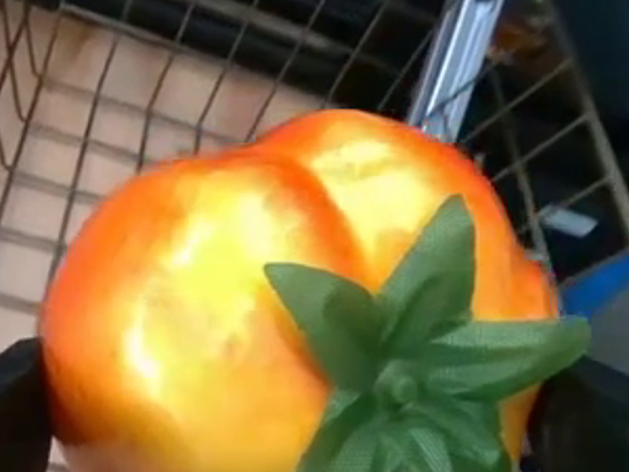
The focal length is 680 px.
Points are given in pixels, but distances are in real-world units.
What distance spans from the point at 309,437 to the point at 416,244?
2.7 cm

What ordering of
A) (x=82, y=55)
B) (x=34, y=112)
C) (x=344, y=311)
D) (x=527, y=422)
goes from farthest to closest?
1. (x=82, y=55)
2. (x=34, y=112)
3. (x=527, y=422)
4. (x=344, y=311)

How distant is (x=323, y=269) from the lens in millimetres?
80

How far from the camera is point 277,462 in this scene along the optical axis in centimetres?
8.1

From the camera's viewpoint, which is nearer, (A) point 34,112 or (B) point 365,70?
(A) point 34,112

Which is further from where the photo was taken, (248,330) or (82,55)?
(82,55)

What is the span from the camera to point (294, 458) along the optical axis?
0.081m

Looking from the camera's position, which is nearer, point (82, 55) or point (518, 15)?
point (82, 55)

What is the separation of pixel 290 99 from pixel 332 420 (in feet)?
0.968

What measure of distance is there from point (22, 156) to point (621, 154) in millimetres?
387

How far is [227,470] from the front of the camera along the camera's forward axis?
0.264 feet

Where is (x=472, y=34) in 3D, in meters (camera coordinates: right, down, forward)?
(0.070, -0.091, 0.322)

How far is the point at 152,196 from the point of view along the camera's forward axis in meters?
0.091

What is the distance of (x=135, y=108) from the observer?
306mm

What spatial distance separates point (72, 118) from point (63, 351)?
0.223 m

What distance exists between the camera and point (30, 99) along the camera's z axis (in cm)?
28.3

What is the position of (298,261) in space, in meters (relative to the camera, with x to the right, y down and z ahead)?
(-0.002, 0.003, 0.084)

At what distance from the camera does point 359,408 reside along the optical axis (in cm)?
8.2

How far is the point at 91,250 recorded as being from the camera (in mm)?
92

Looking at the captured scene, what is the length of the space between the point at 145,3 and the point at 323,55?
93 mm

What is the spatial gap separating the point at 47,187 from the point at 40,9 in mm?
104

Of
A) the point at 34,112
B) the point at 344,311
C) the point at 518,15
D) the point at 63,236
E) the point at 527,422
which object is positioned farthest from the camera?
the point at 518,15

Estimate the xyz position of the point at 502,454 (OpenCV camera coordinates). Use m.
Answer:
(0.023, 0.027, 0.086)
